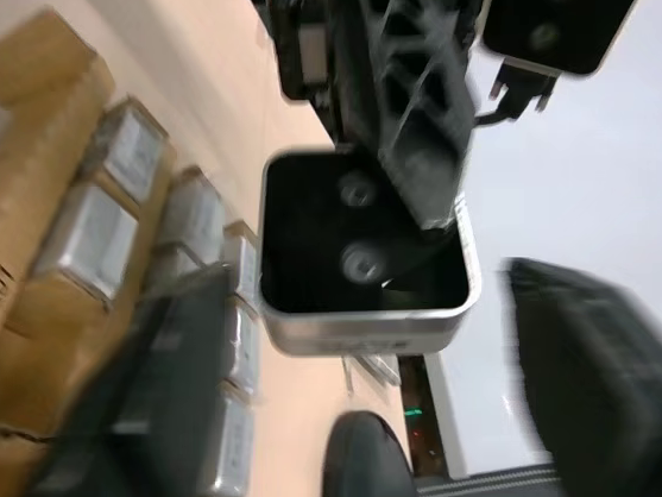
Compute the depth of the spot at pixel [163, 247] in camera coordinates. 208 millimeters.
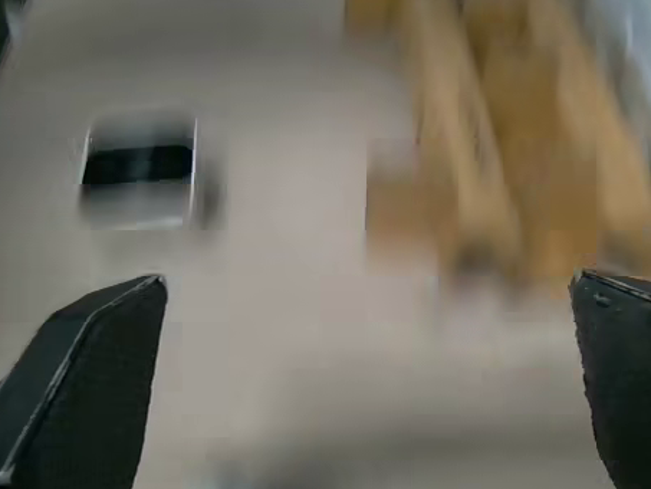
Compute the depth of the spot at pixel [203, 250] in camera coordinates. 205 millimeters.
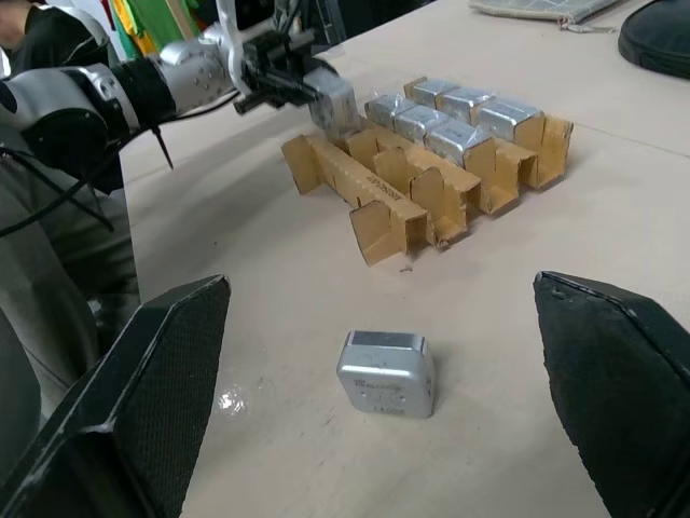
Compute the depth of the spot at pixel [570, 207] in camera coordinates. 287 millimeters.
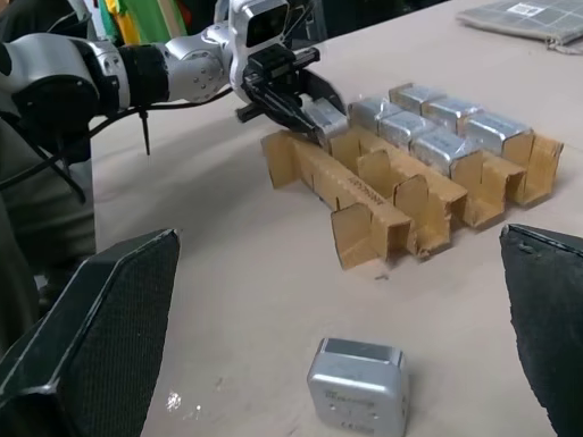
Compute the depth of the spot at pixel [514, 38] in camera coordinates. 607 millimeters.
